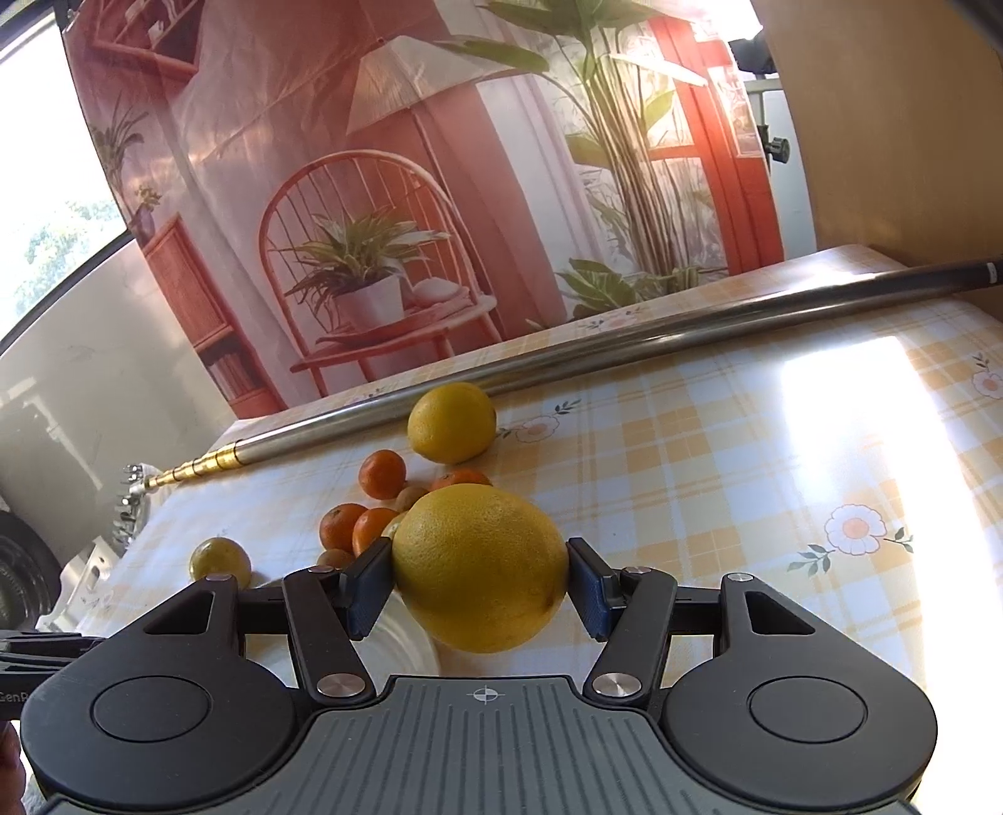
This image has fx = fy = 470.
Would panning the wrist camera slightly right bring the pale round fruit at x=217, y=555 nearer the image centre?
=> no
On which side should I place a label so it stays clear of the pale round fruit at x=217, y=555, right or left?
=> right
